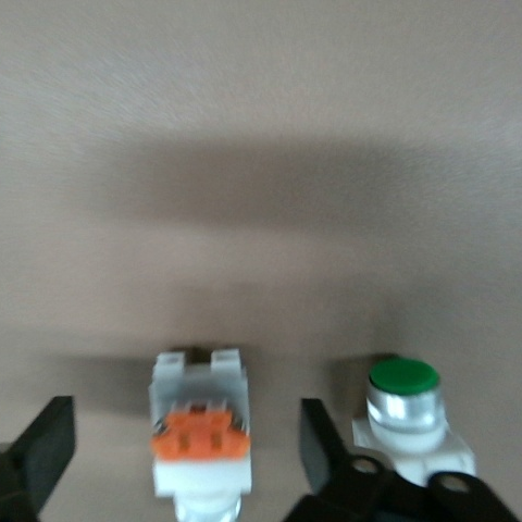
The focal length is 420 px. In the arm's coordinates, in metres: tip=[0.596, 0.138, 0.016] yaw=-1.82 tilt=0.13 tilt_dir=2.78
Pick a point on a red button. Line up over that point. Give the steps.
Red button: pixel (199, 436)
Spot straight below the gripper: (186, 424)
Offset right in the picture ≈ 0.005 m
Offset up in the picture ≈ 0.000 m
Picture right, in the arm's axes = (cos(yaw), sin(yaw)) = (cos(-1.82), sin(-1.82)) = (-0.247, -0.969)
Picture up, in the arm's axes = (-sin(yaw), cos(yaw)) = (0.969, -0.247)
Move = offset right × picture right + offset up × picture up = 0.005 × (-0.247, -0.969) + 0.000 × (0.969, -0.247) = (-0.001, -0.005) m
Target = tip + move = (0.596, 0.138) + (-0.001, -0.005) = (0.595, 0.133) m
Distance to move = √((-0.001)² + (-0.005)²) = 0.005 m
Lined up to begin with (within 0.02 m)? 0.005 < 0.02, so yes
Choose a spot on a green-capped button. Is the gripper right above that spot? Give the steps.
Green-capped button: pixel (405, 405)
Spot straight below the gripper: (186, 424)
Offset right in the picture ≈ 0.081 m
Offset up in the picture ≈ 0.010 m
Picture right, in the arm's axes = (cos(yaw), sin(yaw)) = (cos(-1.82), sin(-1.82)) = (-0.247, -0.969)
Picture up, in the arm's axes = (-sin(yaw), cos(yaw)) = (0.969, -0.247)
Move = offset right × picture right + offset up × picture up = 0.081 × (-0.247, -0.969) + 0.010 × (0.969, -0.247) = (-0.010, -0.081) m
Target = tip + move = (0.596, 0.138) + (-0.010, -0.081) = (0.586, 0.057) m
Distance to move = √((-0.010)² + (-0.081)²) = 0.082 m
Lined up (within 0.02 m)? 0.082 ≥ 0.02, so no
